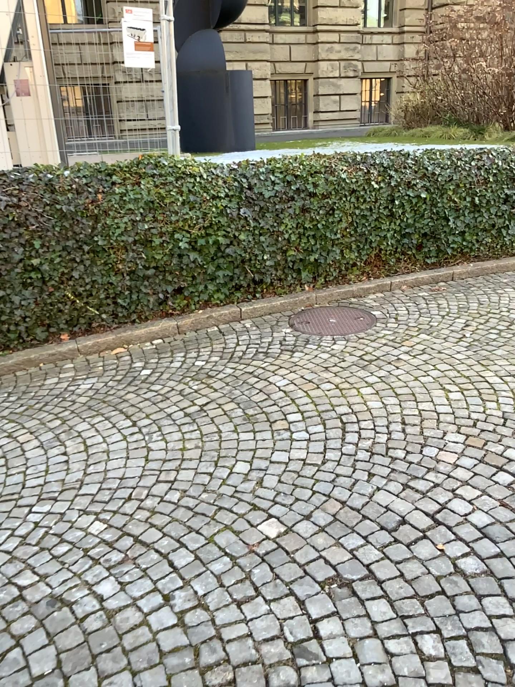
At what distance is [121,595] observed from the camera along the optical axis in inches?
86.5

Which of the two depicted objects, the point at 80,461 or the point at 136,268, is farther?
the point at 136,268

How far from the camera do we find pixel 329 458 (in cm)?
299

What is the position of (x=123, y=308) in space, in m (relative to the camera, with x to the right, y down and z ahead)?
(-1.15, -0.24, 4.91)

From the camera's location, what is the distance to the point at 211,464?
9.95 ft

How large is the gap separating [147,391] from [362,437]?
5.06 feet

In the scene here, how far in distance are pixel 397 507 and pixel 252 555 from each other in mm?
704

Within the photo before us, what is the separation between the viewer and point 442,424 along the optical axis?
3.21m

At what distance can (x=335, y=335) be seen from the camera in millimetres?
4559

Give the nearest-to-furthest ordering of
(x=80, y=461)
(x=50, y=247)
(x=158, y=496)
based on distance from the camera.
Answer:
(x=158, y=496) < (x=80, y=461) < (x=50, y=247)

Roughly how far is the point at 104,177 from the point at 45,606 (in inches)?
139

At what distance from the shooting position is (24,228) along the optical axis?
4.50 m

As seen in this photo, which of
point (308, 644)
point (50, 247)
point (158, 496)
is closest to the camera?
point (308, 644)

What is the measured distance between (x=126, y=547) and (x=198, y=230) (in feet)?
10.2

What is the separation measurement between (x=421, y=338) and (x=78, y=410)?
2.59m

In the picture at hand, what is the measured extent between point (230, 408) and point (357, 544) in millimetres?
1415

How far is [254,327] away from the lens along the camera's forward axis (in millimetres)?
4852

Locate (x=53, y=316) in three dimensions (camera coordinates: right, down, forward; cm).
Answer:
(-168, -16, 471)

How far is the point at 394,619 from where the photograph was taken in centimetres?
201

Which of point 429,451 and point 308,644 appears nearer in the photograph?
point 308,644

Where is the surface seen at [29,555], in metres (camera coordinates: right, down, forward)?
(-0.98, 0.95, 2.46)

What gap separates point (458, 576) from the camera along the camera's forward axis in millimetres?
2176
